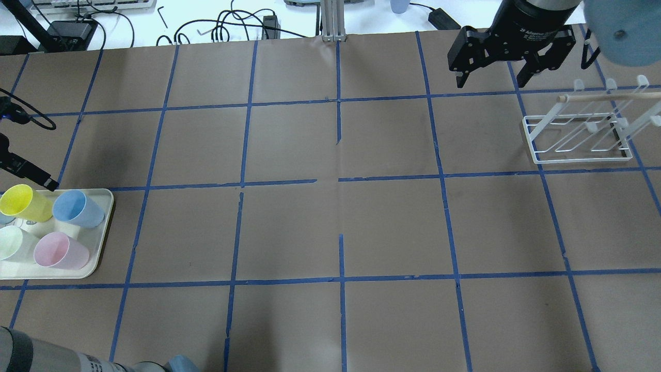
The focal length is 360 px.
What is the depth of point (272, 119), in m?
0.971
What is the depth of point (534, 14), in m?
0.396
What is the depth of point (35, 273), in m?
0.827
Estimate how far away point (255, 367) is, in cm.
72.3
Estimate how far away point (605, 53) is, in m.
0.274
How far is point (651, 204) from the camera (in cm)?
81.9
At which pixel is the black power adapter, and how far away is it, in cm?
(438, 18), 116.4 cm
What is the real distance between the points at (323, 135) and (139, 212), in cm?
48.9
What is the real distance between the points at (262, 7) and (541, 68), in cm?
103.5
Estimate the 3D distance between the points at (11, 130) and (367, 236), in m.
1.019
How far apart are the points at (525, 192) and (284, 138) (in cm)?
60.1
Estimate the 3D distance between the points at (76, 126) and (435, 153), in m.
0.968
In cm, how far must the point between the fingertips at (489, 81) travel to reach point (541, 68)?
7.1
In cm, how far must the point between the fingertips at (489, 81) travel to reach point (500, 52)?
9.1
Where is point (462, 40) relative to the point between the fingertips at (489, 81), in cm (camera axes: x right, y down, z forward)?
-7.2, -2.8, -8.5
